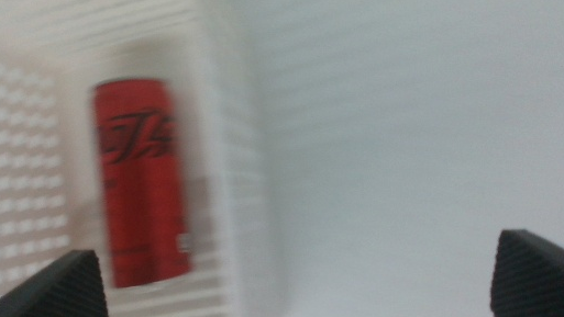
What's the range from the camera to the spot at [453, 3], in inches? 14.4 in
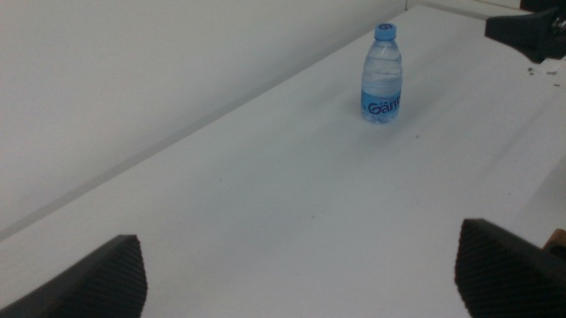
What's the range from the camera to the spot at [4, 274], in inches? 21.1 in
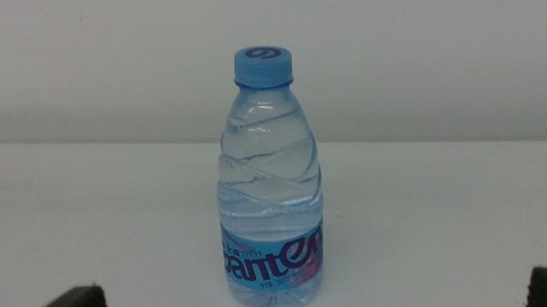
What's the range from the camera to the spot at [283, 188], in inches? 12.4 in
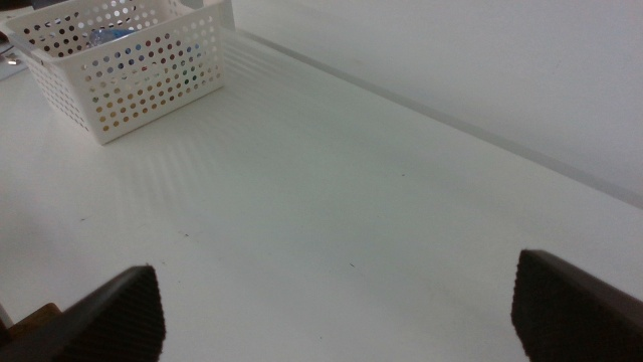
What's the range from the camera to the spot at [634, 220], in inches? 20.9 in
